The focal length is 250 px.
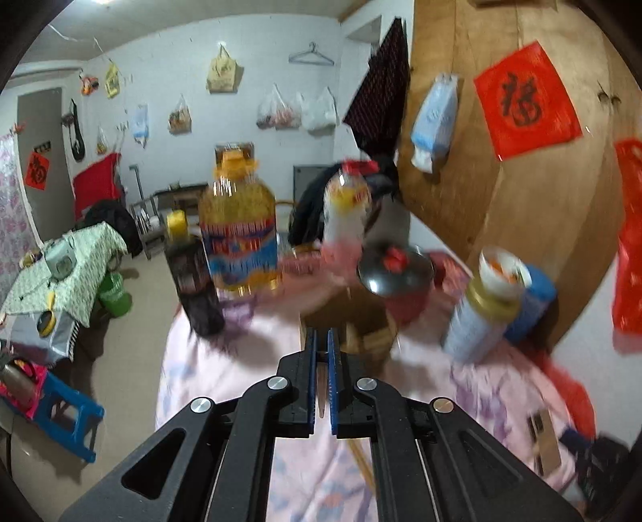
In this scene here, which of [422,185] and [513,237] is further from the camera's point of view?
[422,185]

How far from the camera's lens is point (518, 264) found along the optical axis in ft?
1.271

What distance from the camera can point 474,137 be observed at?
0.639 m

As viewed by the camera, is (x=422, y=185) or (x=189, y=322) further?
(x=422, y=185)

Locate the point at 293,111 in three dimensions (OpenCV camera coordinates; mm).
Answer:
(-273, -1508, 1937)

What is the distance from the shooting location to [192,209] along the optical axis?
2167 millimetres

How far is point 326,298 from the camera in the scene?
0.360 m

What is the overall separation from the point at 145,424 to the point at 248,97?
2572mm

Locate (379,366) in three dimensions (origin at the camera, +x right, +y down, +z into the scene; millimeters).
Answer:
(104, 169, 416)

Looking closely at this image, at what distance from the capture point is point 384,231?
141.9cm

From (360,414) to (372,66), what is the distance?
4.480 feet

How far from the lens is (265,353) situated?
0.473 m

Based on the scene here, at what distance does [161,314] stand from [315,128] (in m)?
2.059

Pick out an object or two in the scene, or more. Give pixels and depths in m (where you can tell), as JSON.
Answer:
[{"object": "pale chopstick", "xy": [321, 392]}, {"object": "holder", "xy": [353, 325], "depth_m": 0.398}]

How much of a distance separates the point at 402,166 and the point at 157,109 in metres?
2.259

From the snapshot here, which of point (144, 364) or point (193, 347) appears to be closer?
point (193, 347)

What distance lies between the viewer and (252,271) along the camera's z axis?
1.702 feet

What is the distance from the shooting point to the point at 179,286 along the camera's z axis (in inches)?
15.64
